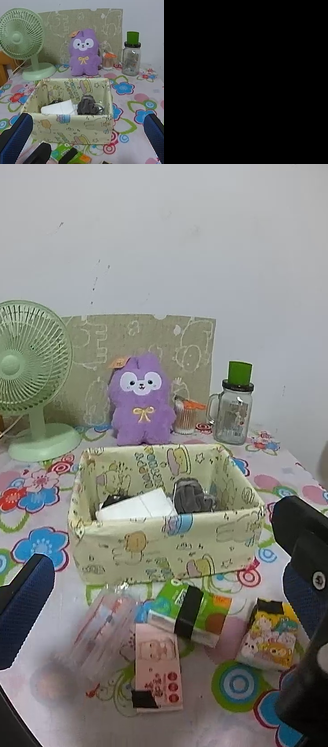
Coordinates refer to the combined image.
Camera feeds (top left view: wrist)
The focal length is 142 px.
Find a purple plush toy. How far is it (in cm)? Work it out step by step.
Position in the image: (84, 53)
Edges: (69, 53), (98, 51)
Size in pixels = sqrt((98 - 69)**2 + (53 - 51)**2) = 29 px
Actual size ~ 13.1 cm
Distance = focal length * actual size / size in pixels = 142 * 13.1 / 29 = 64.1 cm
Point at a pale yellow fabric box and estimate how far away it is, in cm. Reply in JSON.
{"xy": [71, 127], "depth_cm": 27.3}
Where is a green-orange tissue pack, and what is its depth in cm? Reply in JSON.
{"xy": [74, 161], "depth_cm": 23.7}
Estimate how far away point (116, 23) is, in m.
0.642
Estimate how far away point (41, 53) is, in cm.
74.2
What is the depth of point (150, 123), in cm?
9.6
